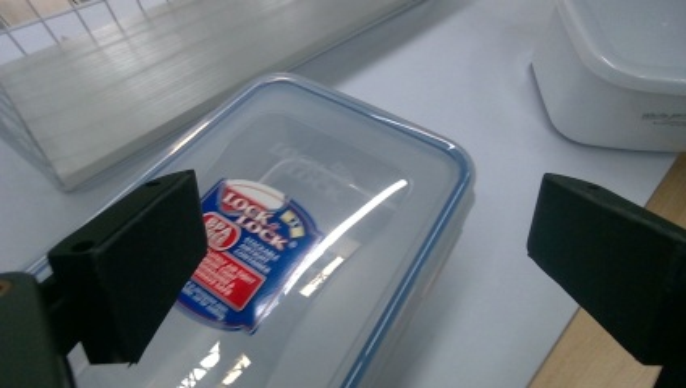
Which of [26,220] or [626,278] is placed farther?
[26,220]

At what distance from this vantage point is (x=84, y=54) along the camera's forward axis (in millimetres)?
287

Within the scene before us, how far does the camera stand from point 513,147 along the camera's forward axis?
251mm

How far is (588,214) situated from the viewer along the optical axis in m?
0.073

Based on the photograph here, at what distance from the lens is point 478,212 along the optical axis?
22.0 cm

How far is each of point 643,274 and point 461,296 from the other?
135 mm

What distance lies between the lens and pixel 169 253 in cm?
8.0

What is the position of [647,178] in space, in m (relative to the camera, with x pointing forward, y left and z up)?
(0.237, -0.208, 0.011)

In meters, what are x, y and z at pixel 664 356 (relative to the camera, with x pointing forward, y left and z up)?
(0.060, -0.055, -0.028)

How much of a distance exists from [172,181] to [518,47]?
339 mm

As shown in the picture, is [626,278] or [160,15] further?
[160,15]

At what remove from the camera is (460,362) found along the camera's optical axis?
17.0cm

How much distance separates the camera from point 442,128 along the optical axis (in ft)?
0.859

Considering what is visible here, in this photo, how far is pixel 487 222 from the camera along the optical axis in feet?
0.709

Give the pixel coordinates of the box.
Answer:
[338,186]

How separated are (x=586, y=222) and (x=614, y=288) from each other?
1.4cm

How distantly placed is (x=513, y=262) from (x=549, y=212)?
0.132m

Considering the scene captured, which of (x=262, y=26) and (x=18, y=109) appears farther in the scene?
(x=262, y=26)
